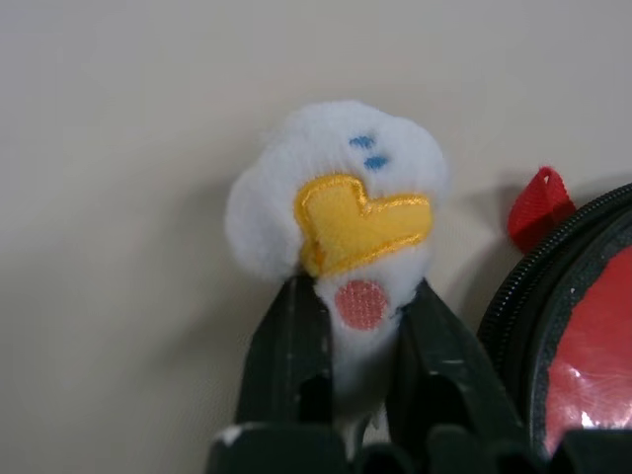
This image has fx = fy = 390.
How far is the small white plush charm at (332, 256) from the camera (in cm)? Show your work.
Real size ≈ 4.0 cm
Edge pixels: (226, 222), (417, 284)
Size in the image = √((417 - 226)² + (284 - 222)²) = 201 px
Depth = focal length × real size / size in the image = 390 × 4.0 / 201 = 7.8 cm
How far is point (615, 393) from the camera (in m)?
0.095
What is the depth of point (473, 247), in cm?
11.4
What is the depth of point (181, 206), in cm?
11.2
